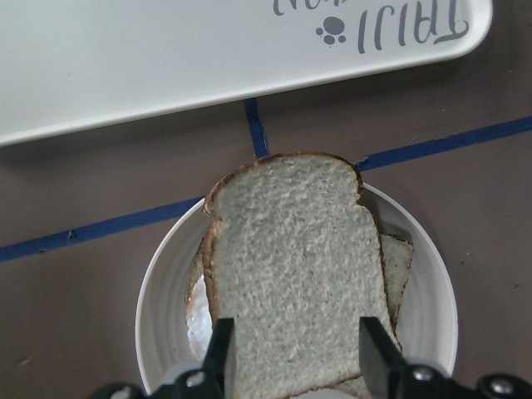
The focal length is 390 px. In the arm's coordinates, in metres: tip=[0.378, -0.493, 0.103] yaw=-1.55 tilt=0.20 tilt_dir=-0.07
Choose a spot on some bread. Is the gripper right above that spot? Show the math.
Bread: pixel (281, 273)
Going straight down, the gripper lands at: (287, 311)
Error right in the image ≈ -0.004 m
Error up in the image ≈ 0.021 m
Image right, in the arm's axes = (cos(yaw), sin(yaw)) = (cos(-1.55), sin(-1.55)) = (0.021, -1.000)
Image up, in the arm's axes = (-sin(yaw), cos(yaw)) = (1.000, 0.021)
Move = error right × image right + error up × image up = -0.004 × (0.021, -1.000) + 0.021 × (1.000, 0.021) = (0.021, 0.004) m
Goal = tip + move = (0.378, -0.493) + (0.021, 0.004) = (0.399, -0.489) m
Length of the move = √(0.021² + 0.004²) = 0.021 m
Lined up (within 0.02 m)? 0.021 ≥ 0.02, so no
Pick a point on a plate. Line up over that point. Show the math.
Plate: pixel (427, 327)
Going straight down, the gripper lands at: (287, 311)
Error right in the image ≈ 0.094 m
Error up in the image ≈ -0.020 m
Image right, in the arm's axes = (cos(yaw), sin(yaw)) = (cos(-1.55), sin(-1.55)) = (0.021, -1.000)
Image up, in the arm's axes = (-sin(yaw), cos(yaw)) = (1.000, 0.021)
Move = error right × image right + error up × image up = 0.094 × (0.021, -1.000) + (-0.020) × (1.000, 0.021) = (-0.018, -0.094) m
Goal = tip + move = (0.378, -0.493) + (-0.018, -0.094) = (0.360, -0.587) m
Length of the move = √((-0.018)² + (-0.094)²) = 0.096 m
Lined up already (within 0.02 m)? 0.096 ≥ 0.02, so no
